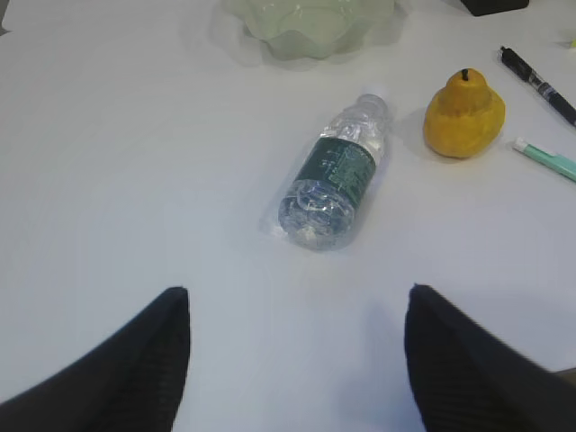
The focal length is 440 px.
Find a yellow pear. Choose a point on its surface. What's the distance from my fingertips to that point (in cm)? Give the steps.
Where the fingertips would meet: at (296, 317), depth ~ 12.0 cm
Yellow pear: at (463, 116), depth ~ 38.6 cm
Forward = object depth - fingertip depth = 38.6 - 12.0 = 26.6 cm
Right of the fingertips ~ 15.0 cm
Down from the fingertips ~ -10.5 cm
Straight-line distance = sqrt(forward**2 + right**2 + down**2) = sqrt(26.6**2 + 15.0**2 + (-10.5)**2) = 32.3 cm
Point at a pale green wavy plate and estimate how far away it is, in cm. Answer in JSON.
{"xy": [306, 22], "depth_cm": 58.3}
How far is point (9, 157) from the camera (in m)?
0.477
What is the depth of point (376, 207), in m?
0.402
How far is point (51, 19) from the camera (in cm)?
64.0
